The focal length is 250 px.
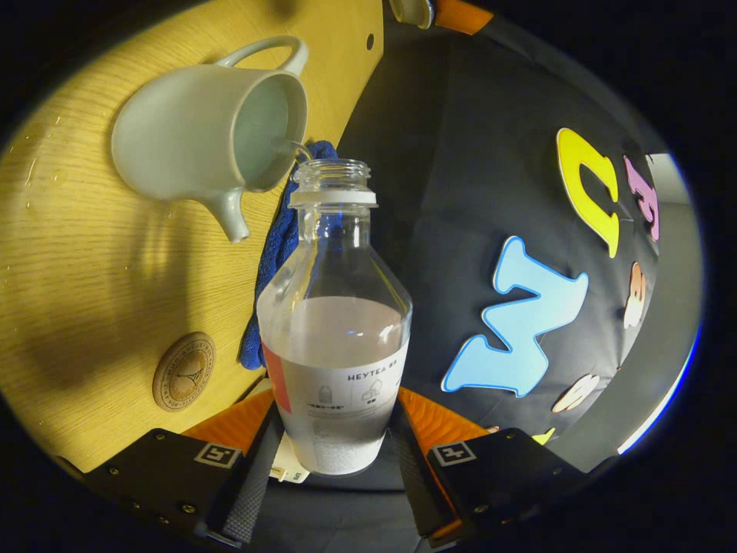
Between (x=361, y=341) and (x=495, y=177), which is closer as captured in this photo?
(x=361, y=341)

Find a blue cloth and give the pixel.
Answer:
(275, 253)

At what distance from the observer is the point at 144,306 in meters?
0.114

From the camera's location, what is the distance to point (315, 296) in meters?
0.070

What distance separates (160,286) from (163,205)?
0.220 ft

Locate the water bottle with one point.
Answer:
[335,322]

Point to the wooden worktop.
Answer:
(71,292)

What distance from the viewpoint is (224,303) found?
0.216 meters

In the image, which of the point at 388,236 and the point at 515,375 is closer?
the point at 388,236

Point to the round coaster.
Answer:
[183, 371]

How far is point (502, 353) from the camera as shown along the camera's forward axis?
441mm

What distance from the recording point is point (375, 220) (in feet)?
1.305

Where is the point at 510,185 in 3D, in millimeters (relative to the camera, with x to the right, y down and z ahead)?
(270, -190, 370)

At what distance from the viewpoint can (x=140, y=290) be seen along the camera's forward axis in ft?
0.357

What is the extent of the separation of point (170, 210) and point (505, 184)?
0.485 meters

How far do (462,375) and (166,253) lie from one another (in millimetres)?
535

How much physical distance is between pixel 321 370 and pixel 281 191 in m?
0.255

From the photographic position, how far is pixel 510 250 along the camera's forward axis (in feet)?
1.284

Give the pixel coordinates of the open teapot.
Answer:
(202, 146)

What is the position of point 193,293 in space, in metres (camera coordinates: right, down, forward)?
(-0.146, 0.016, 0.166)

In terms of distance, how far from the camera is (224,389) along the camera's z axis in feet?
0.807

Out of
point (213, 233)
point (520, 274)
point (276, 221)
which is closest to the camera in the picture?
point (213, 233)
